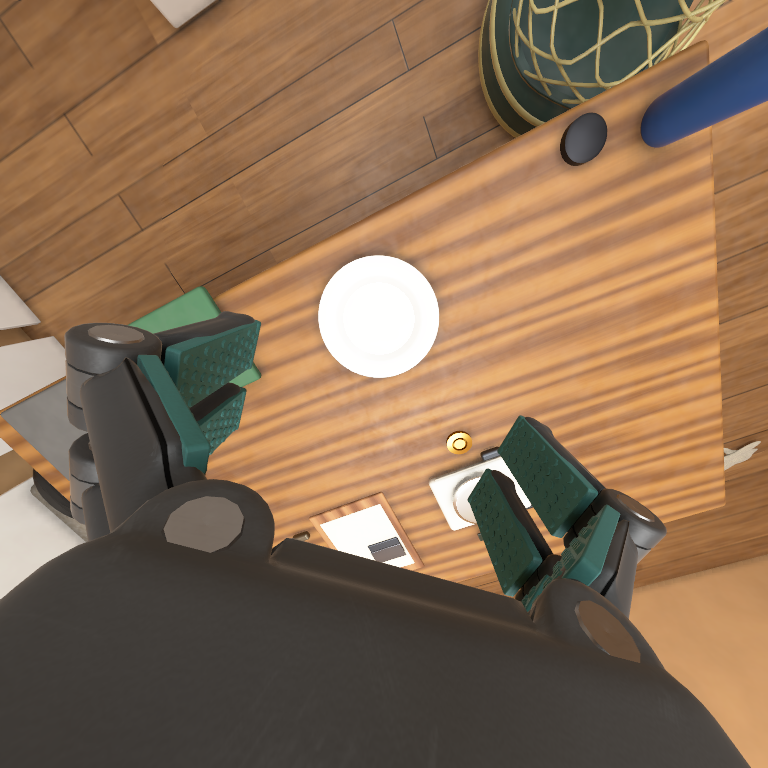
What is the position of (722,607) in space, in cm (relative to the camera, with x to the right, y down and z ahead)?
(202.8, 133.9, 174.2)

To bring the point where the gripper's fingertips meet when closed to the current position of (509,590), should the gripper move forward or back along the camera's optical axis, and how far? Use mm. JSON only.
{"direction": "back", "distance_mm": 28}

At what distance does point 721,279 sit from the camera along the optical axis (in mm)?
1258

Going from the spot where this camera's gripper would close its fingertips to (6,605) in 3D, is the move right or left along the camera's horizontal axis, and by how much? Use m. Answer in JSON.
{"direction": "left", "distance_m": 0.026}

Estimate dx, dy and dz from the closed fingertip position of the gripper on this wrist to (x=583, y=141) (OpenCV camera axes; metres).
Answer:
(0.325, -0.407, 0.341)

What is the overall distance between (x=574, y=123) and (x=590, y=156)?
0.056 meters

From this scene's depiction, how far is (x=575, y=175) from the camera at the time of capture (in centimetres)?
50.1

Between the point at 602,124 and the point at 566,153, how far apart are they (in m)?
0.059

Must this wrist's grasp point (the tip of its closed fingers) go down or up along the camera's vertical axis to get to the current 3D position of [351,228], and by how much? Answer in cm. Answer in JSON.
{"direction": "up", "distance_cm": 30.2}

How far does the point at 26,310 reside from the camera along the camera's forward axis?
1317 millimetres

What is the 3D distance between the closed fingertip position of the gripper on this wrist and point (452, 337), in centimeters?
51.3

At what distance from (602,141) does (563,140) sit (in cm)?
5.9

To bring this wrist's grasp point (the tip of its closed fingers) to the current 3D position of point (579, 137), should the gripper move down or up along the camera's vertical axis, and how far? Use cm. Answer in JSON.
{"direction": "up", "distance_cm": 41.2}

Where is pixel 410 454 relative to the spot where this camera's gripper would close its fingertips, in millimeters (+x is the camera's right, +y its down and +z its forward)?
(68, 157, 586)

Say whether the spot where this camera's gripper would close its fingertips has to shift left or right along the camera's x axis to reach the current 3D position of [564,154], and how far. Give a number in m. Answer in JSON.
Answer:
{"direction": "right", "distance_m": 0.303}

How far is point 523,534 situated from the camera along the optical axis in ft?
0.338

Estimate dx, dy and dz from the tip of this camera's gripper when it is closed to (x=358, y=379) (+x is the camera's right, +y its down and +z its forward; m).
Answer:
(-0.053, -0.026, 0.515)

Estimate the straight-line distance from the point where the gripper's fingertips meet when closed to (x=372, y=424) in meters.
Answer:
0.562

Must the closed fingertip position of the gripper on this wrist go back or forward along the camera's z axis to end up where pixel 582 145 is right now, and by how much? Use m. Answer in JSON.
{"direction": "forward", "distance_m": 0.342}

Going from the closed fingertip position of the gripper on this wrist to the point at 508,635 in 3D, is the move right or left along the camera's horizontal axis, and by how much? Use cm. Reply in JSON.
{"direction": "right", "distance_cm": 1.8}
